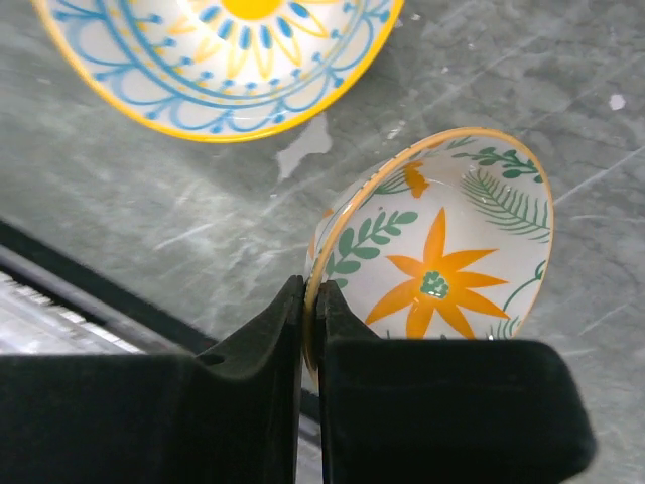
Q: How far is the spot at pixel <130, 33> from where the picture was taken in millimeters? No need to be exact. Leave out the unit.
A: 148
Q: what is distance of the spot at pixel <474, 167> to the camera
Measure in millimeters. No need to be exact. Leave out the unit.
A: 165
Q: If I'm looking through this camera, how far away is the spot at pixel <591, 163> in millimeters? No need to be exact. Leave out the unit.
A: 198
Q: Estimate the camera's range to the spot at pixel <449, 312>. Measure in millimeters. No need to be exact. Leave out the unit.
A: 186
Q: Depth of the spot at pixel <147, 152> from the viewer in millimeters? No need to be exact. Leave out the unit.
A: 204
